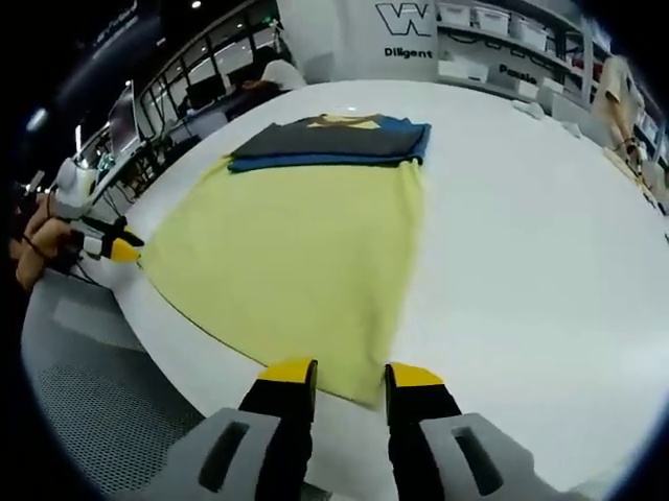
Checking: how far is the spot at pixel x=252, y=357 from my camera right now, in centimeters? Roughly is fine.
around 13 centimeters
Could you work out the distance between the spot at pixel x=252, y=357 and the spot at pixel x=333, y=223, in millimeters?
around 128 millimeters
